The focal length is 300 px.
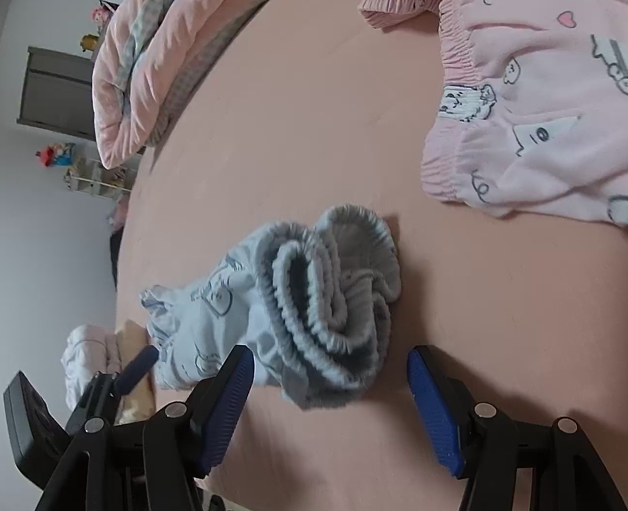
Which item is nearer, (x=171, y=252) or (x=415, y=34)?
(x=415, y=34)

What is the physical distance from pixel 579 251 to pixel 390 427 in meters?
0.13

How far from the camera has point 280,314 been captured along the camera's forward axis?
4.87 inches

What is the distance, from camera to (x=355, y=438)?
5.89 inches

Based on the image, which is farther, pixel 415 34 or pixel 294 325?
pixel 415 34

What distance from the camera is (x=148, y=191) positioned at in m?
0.95

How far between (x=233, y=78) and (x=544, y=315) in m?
0.60

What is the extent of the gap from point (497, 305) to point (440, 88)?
0.422ft

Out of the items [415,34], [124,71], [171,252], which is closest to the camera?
[415,34]

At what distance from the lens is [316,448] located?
0.17m

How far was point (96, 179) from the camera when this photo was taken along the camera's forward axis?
239.9 cm

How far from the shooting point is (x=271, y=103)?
1.055ft

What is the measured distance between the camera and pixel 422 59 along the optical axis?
6.47 inches

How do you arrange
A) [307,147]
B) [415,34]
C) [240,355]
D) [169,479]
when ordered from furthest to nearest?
1. [307,147]
2. [415,34]
3. [240,355]
4. [169,479]

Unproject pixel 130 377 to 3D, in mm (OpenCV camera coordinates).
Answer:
(-145, 92, 187)

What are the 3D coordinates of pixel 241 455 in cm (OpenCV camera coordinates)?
(-7.1, 18.5, 22.9)

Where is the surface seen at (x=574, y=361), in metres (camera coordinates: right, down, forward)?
(0.102, 0.040, 0.078)

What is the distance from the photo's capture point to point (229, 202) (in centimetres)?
33.9

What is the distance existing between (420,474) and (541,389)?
74 mm

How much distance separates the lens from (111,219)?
7.828 feet

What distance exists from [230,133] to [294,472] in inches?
16.57

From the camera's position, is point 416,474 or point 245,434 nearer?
point 416,474

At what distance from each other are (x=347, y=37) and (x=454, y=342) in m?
0.28
